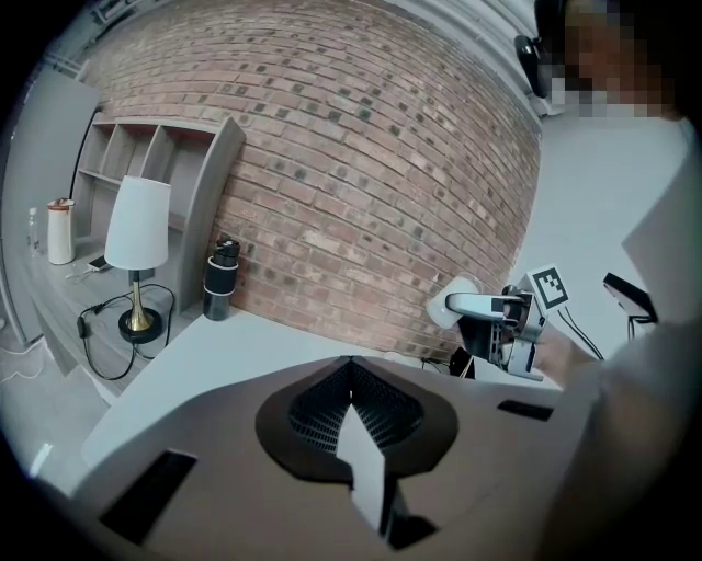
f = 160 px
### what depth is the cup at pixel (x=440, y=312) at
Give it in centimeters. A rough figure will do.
The depth is 22 centimeters.

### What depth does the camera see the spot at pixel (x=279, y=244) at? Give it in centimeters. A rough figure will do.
The camera is 52 centimeters from the spot at pixel (x=279, y=244).

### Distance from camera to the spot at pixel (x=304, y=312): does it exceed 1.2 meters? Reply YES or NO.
NO

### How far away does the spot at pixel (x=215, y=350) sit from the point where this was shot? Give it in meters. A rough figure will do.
Maybe 0.35 meters.

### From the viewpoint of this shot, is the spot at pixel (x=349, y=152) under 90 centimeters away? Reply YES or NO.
YES

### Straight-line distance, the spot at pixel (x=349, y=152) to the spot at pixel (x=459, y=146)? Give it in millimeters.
473 millimeters

